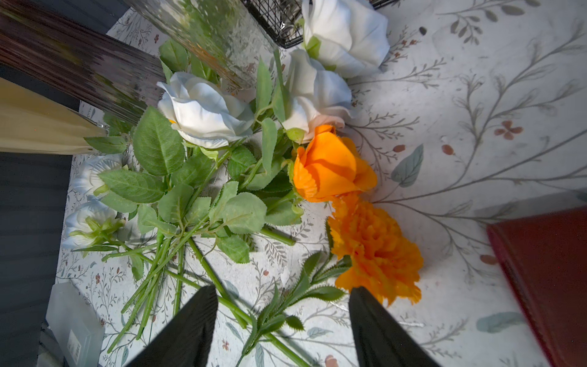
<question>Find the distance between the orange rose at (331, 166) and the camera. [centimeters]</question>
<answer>14.1 cm</answer>
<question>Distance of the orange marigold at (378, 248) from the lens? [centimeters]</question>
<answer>12.5 cm</answer>
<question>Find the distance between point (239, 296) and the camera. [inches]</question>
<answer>8.9 in</answer>
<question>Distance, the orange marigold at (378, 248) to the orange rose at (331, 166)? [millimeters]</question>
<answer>57 mm</answer>
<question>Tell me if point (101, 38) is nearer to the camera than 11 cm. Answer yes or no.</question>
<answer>no</answer>
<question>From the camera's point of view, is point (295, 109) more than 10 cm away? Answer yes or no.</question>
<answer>yes</answer>
